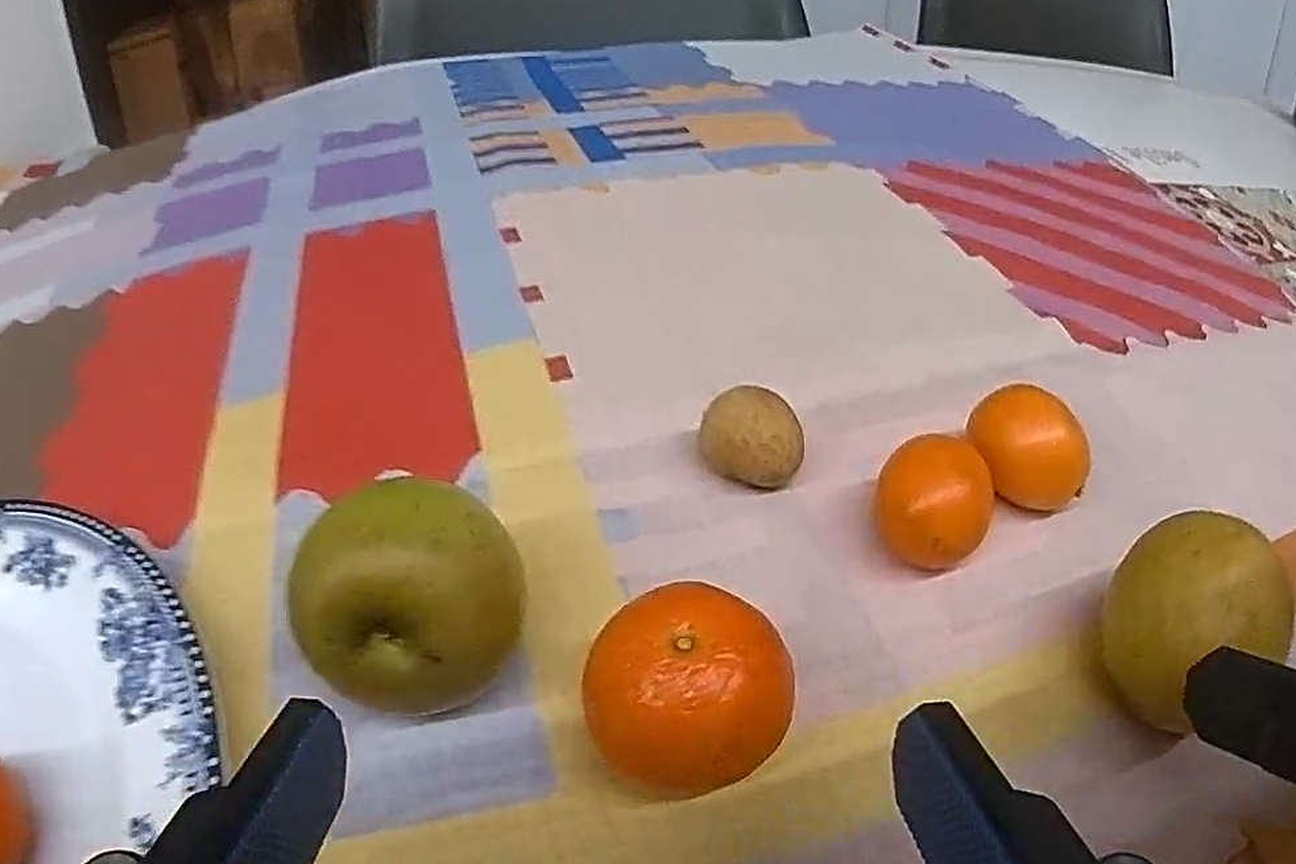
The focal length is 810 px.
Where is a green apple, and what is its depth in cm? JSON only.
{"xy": [404, 595], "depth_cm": 14.2}
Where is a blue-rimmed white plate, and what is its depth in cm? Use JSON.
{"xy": [37, 636], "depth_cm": 17.1}
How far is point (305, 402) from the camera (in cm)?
24.5
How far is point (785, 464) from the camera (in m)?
0.20
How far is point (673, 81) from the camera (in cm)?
48.6
